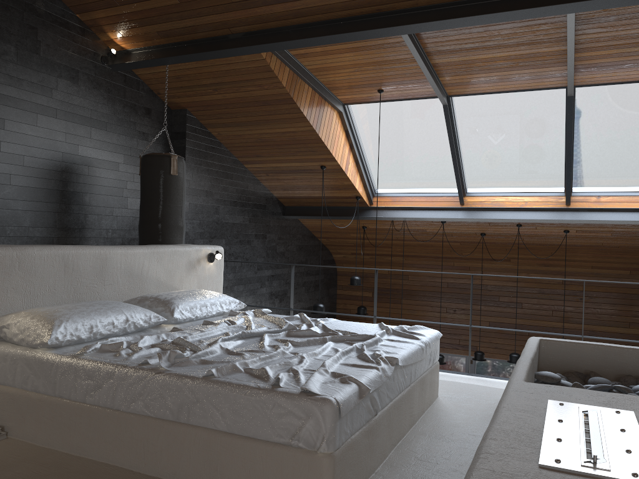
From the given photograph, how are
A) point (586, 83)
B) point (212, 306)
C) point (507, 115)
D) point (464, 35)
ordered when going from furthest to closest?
point (507, 115) → point (586, 83) → point (464, 35) → point (212, 306)

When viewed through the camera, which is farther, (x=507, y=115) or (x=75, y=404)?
(x=507, y=115)

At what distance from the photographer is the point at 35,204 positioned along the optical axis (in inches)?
188

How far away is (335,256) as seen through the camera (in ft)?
33.9

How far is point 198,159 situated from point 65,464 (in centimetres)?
462

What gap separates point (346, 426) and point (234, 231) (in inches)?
213

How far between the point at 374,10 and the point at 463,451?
333 centimetres

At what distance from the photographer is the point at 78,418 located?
2.46m

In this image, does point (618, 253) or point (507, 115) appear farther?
point (618, 253)

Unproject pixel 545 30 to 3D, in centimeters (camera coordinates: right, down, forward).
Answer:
(193, -178, 474)

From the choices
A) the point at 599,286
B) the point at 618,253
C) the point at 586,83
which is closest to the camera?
the point at 586,83

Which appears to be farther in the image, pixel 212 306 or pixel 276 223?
pixel 276 223

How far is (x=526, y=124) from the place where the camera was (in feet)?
21.2

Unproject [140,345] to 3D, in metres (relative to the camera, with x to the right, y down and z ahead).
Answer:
(-0.88, 0.53, 2.71)

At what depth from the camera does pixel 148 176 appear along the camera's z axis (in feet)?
16.9

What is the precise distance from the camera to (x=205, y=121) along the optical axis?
655cm

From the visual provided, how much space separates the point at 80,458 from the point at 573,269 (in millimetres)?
8051

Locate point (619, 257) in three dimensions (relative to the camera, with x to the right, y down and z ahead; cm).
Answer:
(438, 28, 807)

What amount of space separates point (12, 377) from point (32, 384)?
14 centimetres

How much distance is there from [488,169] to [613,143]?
146 cm

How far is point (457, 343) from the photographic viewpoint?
31.6ft

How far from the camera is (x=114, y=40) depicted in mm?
5381

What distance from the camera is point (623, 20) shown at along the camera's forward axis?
4.48 m
